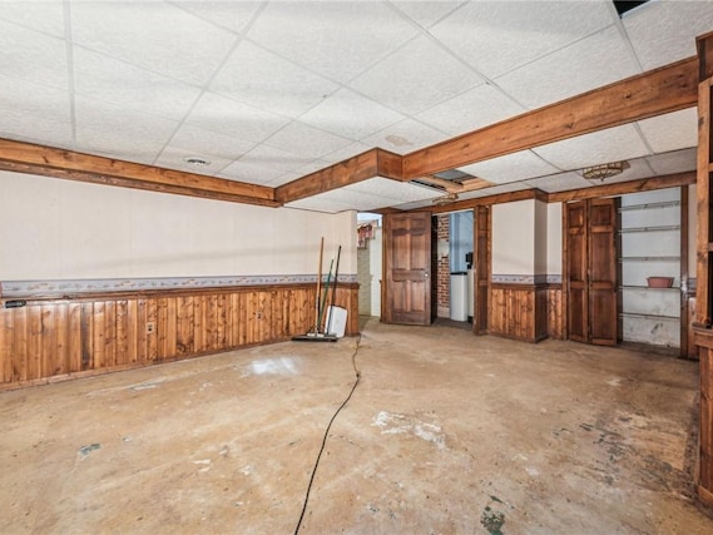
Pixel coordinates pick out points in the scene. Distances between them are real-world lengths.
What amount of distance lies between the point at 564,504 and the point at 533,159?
284 cm

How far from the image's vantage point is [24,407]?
280 cm

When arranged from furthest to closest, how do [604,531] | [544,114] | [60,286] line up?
[60,286], [544,114], [604,531]

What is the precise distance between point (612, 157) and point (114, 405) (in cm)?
500

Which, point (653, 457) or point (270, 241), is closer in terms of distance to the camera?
point (653, 457)

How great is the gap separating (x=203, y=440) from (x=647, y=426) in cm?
312

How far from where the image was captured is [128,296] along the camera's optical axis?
3.84 metres

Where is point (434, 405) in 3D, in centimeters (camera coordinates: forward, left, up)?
(268, -65, -114)

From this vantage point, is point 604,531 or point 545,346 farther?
point 545,346

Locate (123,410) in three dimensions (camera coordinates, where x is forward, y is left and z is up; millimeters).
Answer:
(2714, 1863, -1147)

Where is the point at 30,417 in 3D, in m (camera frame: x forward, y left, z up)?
(2.60, 2.47, -1.14)

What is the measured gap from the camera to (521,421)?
7.79 feet

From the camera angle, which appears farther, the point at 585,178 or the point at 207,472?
the point at 585,178

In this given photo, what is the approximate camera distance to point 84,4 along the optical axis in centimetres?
154

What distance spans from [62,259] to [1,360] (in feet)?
3.37

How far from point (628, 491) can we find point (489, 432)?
764 millimetres

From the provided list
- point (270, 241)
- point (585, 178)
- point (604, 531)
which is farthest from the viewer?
point (270, 241)

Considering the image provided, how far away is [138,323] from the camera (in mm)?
3903

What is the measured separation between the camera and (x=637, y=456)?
1.93 metres

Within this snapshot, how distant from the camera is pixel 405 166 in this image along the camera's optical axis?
11.7 ft

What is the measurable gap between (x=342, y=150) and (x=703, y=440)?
332cm

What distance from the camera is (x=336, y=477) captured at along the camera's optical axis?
1.79 m

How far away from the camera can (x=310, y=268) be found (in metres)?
5.55
